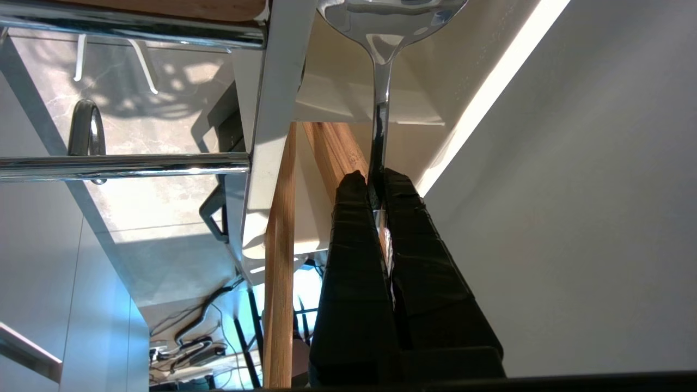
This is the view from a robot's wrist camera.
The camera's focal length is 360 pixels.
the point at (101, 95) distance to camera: 617 millimetres
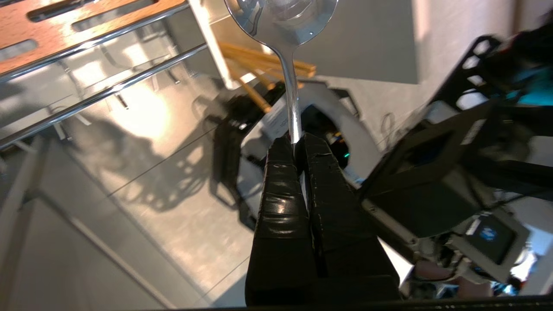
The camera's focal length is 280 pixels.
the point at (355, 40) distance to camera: 284 millimetres
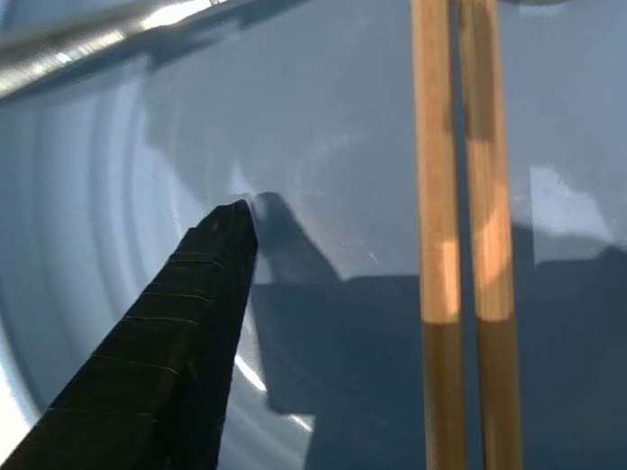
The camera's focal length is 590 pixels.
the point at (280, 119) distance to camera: 141 millimetres
